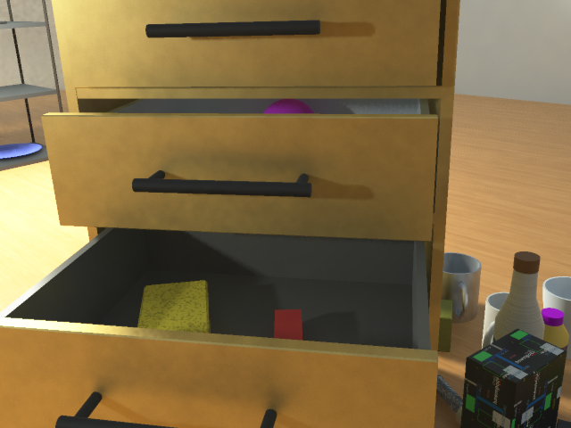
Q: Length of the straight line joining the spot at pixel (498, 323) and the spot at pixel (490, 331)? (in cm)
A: 8.3 centimetres
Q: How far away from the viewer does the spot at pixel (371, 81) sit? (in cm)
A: 50.6 centimetres
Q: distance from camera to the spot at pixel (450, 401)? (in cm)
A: 81.6 centimetres
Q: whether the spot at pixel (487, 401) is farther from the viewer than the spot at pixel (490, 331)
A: No
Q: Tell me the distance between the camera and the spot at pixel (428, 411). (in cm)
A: 36.6 centimetres
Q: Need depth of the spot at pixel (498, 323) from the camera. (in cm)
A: 77.1 centimetres
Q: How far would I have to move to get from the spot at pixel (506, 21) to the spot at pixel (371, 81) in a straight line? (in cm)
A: 277.6 centimetres
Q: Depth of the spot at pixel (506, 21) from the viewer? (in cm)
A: 295.5 centimetres
